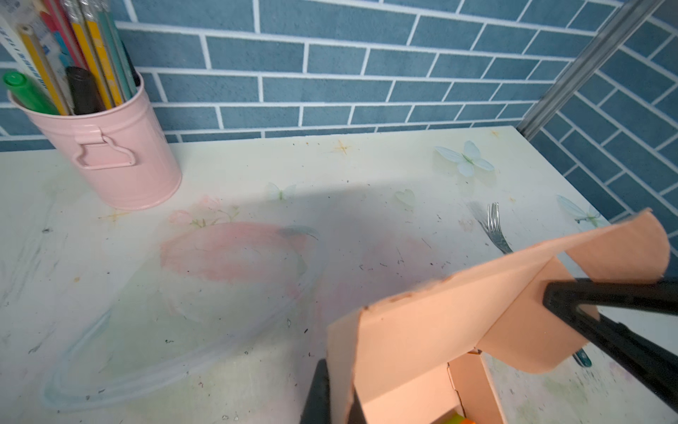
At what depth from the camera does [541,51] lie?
1.499ft

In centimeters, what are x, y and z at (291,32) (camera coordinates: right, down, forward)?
(-5.0, -24.1, 30.9)

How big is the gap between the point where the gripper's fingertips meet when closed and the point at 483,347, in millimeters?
162

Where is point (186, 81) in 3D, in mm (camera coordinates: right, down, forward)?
(-191, -187, 316)

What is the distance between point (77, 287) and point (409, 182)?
1.469 feet

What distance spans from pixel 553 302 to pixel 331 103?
383mm

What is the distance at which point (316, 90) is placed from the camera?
0.379 m

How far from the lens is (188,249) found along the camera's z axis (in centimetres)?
28.1

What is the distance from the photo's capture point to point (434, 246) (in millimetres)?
348

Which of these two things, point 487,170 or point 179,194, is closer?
point 179,194

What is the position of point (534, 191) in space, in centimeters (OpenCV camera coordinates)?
(40.0, -7.4, 46.5)

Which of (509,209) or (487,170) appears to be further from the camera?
(487,170)

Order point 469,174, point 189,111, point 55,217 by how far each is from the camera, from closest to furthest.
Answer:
point 55,217 → point 189,111 → point 469,174

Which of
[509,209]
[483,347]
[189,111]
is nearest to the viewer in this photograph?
[483,347]

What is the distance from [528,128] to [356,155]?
51.5cm

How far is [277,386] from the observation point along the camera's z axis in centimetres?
22.7

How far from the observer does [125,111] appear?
8.67 inches

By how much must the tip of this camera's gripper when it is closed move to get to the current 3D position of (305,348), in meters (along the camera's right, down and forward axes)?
(-0.024, 0.063, 0.154)

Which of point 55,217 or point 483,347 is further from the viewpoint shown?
point 55,217

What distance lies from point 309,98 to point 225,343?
0.347m

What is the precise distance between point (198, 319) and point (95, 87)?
0.695ft

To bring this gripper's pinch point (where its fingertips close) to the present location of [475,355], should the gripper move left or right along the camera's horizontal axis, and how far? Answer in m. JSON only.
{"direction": "right", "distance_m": 0.128}

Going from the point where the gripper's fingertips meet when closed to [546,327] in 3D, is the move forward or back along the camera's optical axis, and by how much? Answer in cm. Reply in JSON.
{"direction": "forward", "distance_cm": 5.8}

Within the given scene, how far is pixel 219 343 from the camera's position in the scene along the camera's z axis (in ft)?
0.778

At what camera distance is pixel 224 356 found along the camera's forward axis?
0.232 m

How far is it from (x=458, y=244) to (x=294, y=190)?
25.8 centimetres

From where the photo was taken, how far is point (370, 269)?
30.9cm
